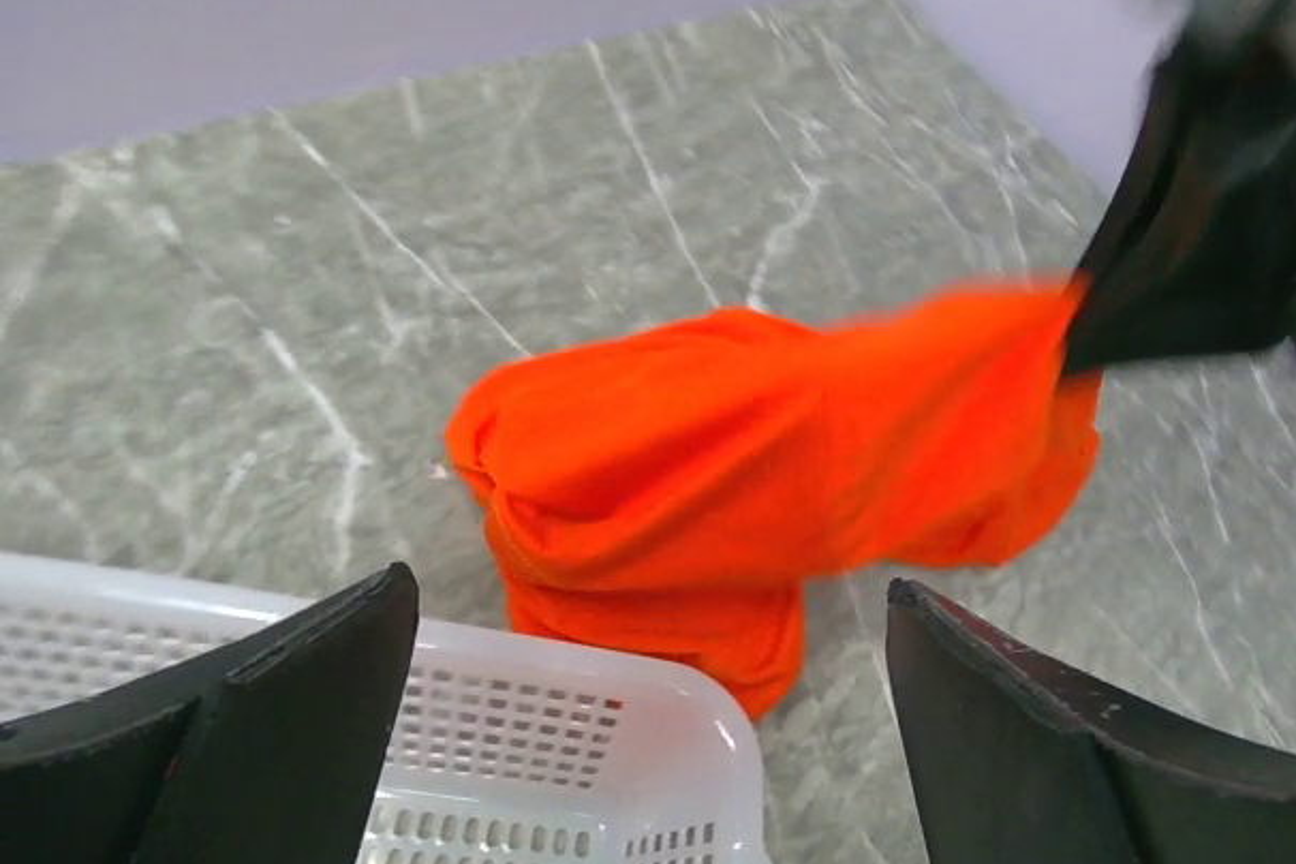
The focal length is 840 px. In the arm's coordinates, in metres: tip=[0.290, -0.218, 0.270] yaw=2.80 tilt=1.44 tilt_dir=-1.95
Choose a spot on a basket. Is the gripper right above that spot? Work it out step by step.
Basket: at (563, 847)
Where the gripper would land: (534, 836)
Gap right in the picture ≈ 0.013 m
Gap up in the picture ≈ -0.003 m
Picture right, in the arm's axes = (cos(yaw), sin(yaw)) = (cos(2.80), sin(2.80)) = (-0.942, 0.335)
Picture up, in the arm's axes = (-sin(yaw), cos(yaw)) = (-0.335, -0.942)
Move = gap right × picture right + gap up × picture up = 0.013 × (-0.942, 0.335) + (-0.003) × (-0.335, -0.942) = (-0.011, 0.007) m
New position = tip + move = (0.290, -0.218) + (-0.011, 0.007) = (0.279, -0.211) m
Distance to move = √((-0.011)² + 0.007²) = 0.013 m
Lined up (within 0.02 m)? 0.013 < 0.02, so yes
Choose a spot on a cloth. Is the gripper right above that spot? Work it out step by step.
Cloth: at (672, 473)
Where the gripper would land: (534, 836)
Gap right in the picture ≈ 0.031 m
Gap up in the picture ≈ 0.113 m
Picture right, in the arm's axes = (cos(yaw), sin(yaw)) = (cos(2.80), sin(2.80)) = (-0.942, 0.335)
Picture up, in the arm's axes = (-sin(yaw), cos(yaw)) = (-0.335, -0.942)
Move = gap right × picture right + gap up × picture up = 0.031 × (-0.942, 0.335) + 0.113 × (-0.335, -0.942) = (-0.067, -0.096) m
New position = tip + move = (0.290, -0.218) + (-0.067, -0.096) = (0.223, -0.314) m
Distance to move = √((-0.067)² + (-0.096)²) = 0.117 m
Lined up (within 0.02 m)? 0.117 ≥ 0.02, so no
